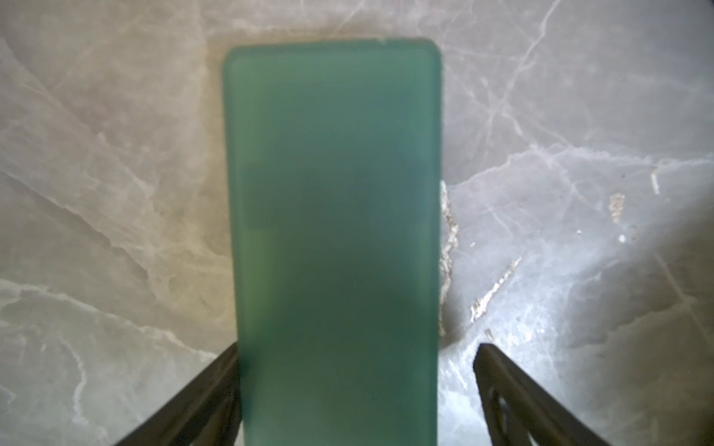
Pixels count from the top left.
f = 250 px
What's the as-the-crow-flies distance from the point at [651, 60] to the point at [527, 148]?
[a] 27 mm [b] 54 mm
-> b
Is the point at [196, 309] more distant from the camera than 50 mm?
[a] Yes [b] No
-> a
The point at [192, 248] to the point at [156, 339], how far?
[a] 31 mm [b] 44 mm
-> b
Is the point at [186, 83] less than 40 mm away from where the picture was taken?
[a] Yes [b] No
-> b
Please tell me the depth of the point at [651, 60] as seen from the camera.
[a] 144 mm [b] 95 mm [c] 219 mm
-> b
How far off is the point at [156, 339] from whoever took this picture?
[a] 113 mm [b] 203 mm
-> a
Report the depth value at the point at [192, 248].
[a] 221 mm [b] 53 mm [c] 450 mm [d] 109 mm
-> d
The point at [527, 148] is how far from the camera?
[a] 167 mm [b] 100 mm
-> b
